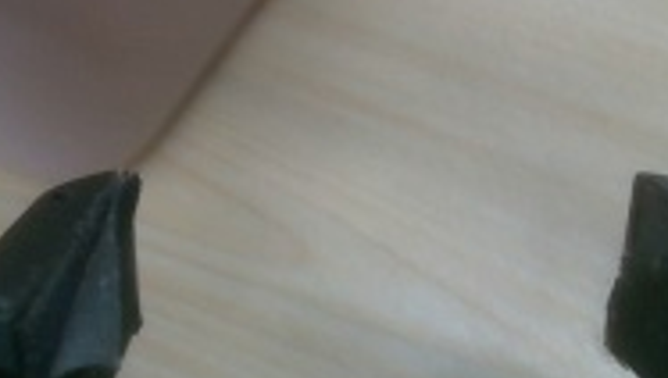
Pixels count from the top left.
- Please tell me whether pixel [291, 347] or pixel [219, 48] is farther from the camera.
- Pixel [219, 48]
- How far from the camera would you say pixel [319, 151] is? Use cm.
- Approx. 15.6 centimeters
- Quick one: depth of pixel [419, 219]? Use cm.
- Approx. 15.0 centimeters
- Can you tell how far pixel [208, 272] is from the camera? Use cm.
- Approx. 14.4 centimeters
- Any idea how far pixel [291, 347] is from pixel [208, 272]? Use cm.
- Approx. 2.1 centimeters
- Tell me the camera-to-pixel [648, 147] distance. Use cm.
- Approx. 15.4 centimeters
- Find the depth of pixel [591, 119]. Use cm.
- Approx. 15.7 centimeters
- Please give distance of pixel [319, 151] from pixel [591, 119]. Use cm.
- Approx. 5.5 centimeters
